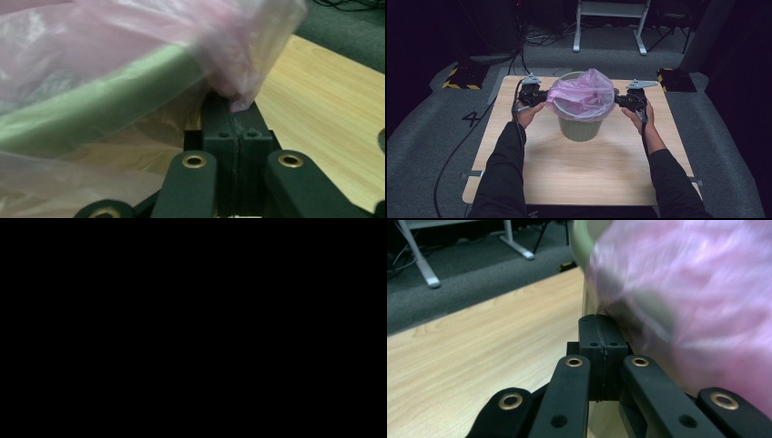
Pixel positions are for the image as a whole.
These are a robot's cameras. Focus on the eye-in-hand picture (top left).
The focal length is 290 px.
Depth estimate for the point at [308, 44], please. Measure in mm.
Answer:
374 mm
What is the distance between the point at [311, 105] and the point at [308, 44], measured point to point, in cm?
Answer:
11.1 cm
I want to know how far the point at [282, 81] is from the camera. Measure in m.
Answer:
0.333 m
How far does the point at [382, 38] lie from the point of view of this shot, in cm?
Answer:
136.6 cm
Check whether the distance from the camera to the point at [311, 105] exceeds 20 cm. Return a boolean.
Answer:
true
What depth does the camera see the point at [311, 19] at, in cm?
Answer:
152.6 cm
